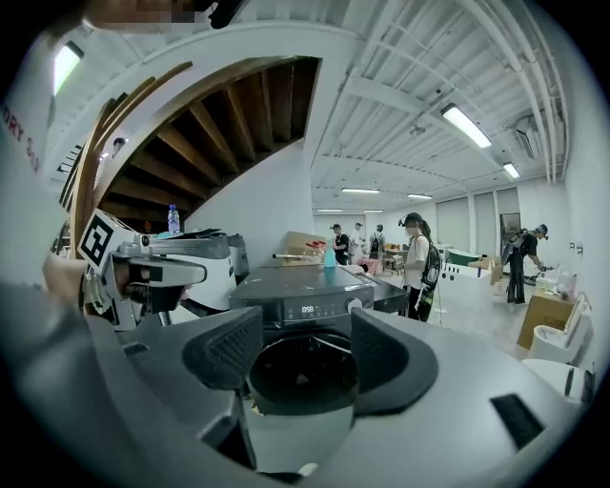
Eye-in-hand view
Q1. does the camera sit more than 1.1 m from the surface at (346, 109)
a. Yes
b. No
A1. a

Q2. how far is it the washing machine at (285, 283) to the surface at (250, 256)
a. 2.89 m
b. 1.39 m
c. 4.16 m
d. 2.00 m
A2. b

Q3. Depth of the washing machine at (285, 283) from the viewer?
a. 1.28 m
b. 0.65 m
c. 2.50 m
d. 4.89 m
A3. b

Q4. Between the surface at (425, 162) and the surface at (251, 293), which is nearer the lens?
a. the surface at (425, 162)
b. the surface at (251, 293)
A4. b

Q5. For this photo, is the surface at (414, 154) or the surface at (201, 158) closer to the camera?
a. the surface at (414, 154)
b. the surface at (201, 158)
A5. b

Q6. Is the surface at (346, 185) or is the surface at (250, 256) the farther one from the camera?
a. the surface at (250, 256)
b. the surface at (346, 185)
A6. b

